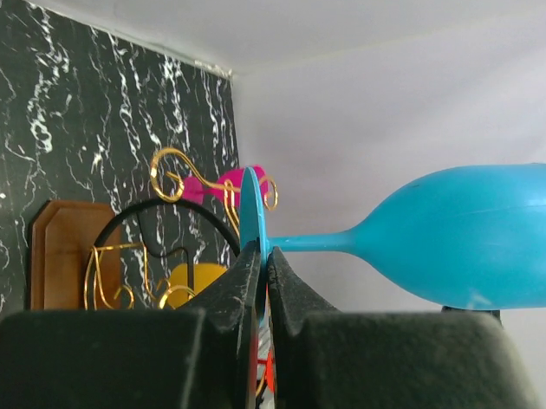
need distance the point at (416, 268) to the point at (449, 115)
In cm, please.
71.9 cm
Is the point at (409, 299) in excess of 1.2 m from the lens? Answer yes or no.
No
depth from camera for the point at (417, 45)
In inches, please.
30.8 in
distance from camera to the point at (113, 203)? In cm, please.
55.4 cm
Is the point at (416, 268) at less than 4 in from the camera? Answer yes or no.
No
